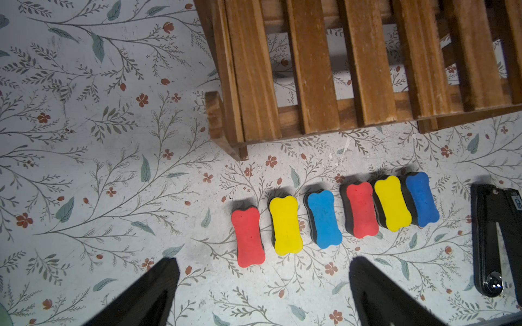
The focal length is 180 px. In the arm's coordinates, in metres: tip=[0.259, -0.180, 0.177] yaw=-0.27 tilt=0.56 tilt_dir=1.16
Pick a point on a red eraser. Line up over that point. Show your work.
Red eraser: pixel (245, 219)
Where the gripper would land: (251, 214)
Offset right in the picture: about -0.008 m
Offset up in the picture: about -0.006 m
Picture right, in the arm's axes = (cos(yaw), sin(yaw)) = (cos(-0.27), sin(-0.27)) = (0.964, -0.267)
Picture up, in the arm's axes = (-sin(yaw), cos(yaw)) = (0.267, 0.964)
Move = offset right * picture right + offset up * picture up = -0.008 * (0.964, -0.267) + (-0.006) * (0.267, 0.964) = (-0.009, -0.004) m
New position = tip + move = (0.259, -0.180) + (-0.009, -0.004) = (0.250, -0.184) m
Distance to move = sqrt((-0.009)^2 + (-0.004)^2) = 0.010 m
Already lined up (within 0.02 m)? 0.010 < 0.02, so yes
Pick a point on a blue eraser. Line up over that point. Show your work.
Blue eraser: pixel (327, 235)
Where the gripper would land: (251, 214)
Offset right in the picture: about 0.100 m
Offset up in the picture: about -0.029 m
Picture right, in the arm's axes = (cos(yaw), sin(yaw)) = (cos(-0.27), sin(-0.27)) = (0.964, -0.267)
Picture up, in the arm's axes = (-sin(yaw), cos(yaw)) = (0.267, 0.964)
Move = offset right * picture right + offset up * picture up = 0.100 * (0.964, -0.267) + (-0.029) * (0.267, 0.964) = (0.089, -0.055) m
New position = tip + move = (0.259, -0.180) + (0.089, -0.055) = (0.348, -0.235) m
Distance to move = sqrt(0.089^2 + (-0.055)^2) = 0.105 m
Already lined up (within 0.02 m)? 0.105 >= 0.02, so no
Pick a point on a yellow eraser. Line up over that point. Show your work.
Yellow eraser: pixel (287, 240)
Where the gripper would land: (251, 214)
Offset right in the picture: about 0.046 m
Offset up in the picture: about -0.033 m
Picture right, in the arm's axes = (cos(yaw), sin(yaw)) = (cos(-0.27), sin(-0.27)) = (0.964, -0.267)
Picture up, in the arm's axes = (-sin(yaw), cos(yaw)) = (0.267, 0.964)
Move = offset right * picture right + offset up * picture up = 0.046 * (0.964, -0.267) + (-0.033) * (0.267, 0.964) = (0.036, -0.044) m
New position = tip + move = (0.259, -0.180) + (0.036, -0.044) = (0.295, -0.224) m
Distance to move = sqrt(0.036^2 + (-0.044)^2) = 0.057 m
Already lined up (within 0.02 m)? 0.057 >= 0.02, so no
